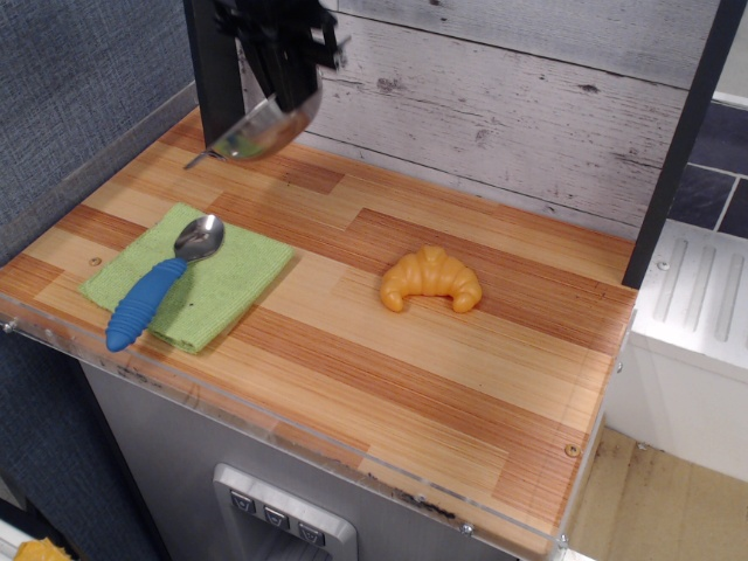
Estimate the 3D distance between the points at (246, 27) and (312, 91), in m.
0.05
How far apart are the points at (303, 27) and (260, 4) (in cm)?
2.7
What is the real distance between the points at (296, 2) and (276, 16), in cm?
1.4
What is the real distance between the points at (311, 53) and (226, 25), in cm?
7.5
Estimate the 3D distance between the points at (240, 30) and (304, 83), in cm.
4.7
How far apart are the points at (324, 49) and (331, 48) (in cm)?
0.4
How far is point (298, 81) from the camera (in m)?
0.41
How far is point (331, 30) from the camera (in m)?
0.38
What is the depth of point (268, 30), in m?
0.41
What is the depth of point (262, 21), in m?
0.41
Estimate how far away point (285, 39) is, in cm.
39.1
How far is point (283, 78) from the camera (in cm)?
41.4
